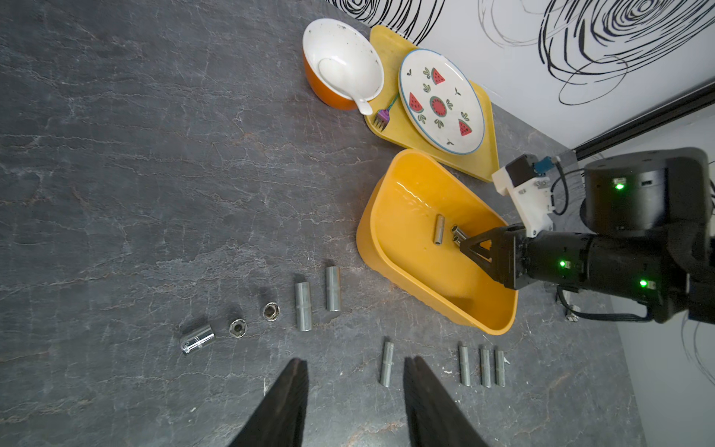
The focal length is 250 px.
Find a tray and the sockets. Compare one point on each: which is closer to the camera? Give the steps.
Tray: pixel (387, 46), depth ≈ 45.6 cm
Sockets: pixel (438, 229), depth ≈ 39.0 cm
Compare the depths: 39.0 < 45.6
Closer to the camera: sockets
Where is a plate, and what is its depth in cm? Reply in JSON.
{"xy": [441, 100], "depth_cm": 48.0}
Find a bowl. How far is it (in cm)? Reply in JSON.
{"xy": [348, 43], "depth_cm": 35.9}
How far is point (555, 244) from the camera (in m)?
0.275
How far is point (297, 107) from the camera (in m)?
0.345
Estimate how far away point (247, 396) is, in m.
0.238
